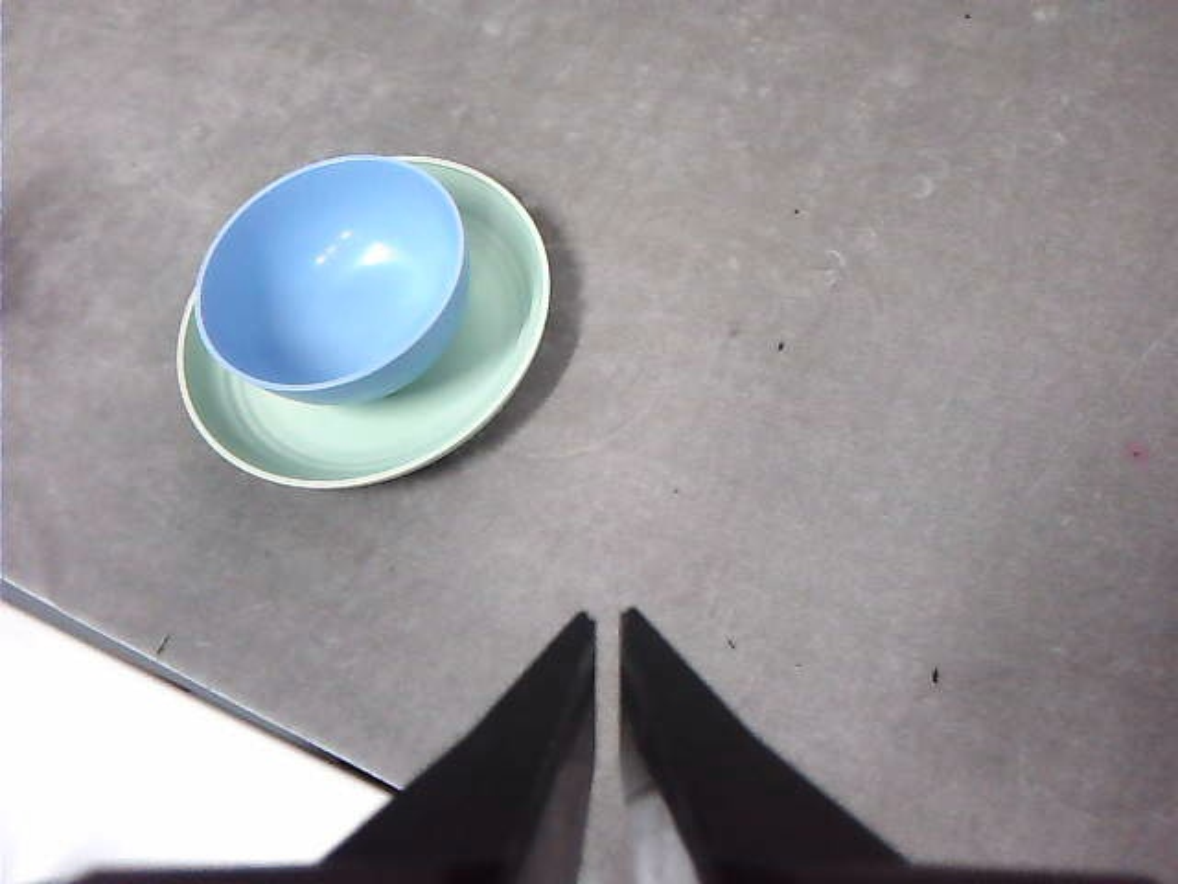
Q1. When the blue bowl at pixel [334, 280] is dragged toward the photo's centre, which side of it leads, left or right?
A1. Right

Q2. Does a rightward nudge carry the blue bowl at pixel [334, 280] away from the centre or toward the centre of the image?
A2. Toward the centre

